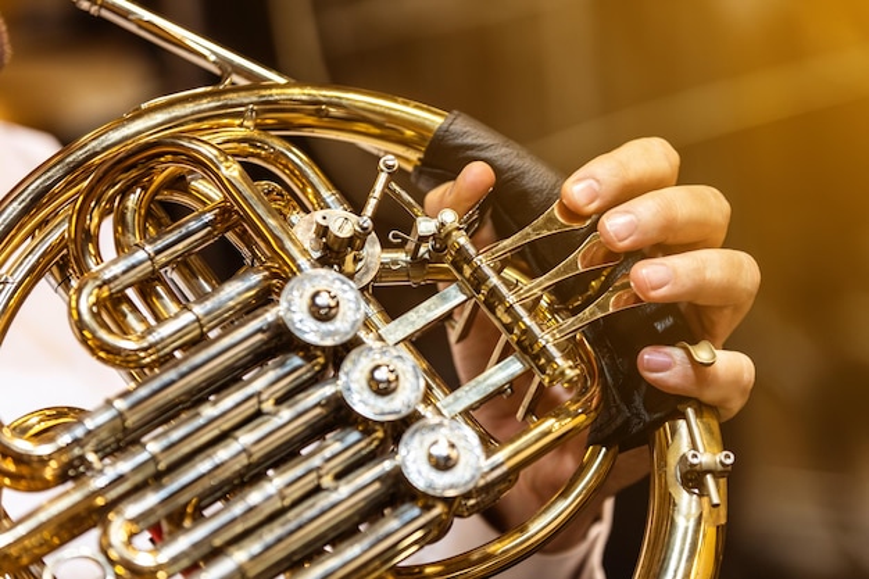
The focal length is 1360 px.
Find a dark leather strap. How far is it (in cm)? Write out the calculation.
Position in the image: (518, 213)
Edge pixels: (451, 113), (665, 418)
Span in the image = √((665 - 451)² + (418 - 113)²) = 373 px
Physical span ≈ 11.5 cm
Depth = focal length × physical span / span in the image = 1360 × 11.5 / 373 = 41.9 cm
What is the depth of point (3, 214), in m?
0.41
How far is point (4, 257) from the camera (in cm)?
40.7
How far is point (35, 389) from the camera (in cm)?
50.1
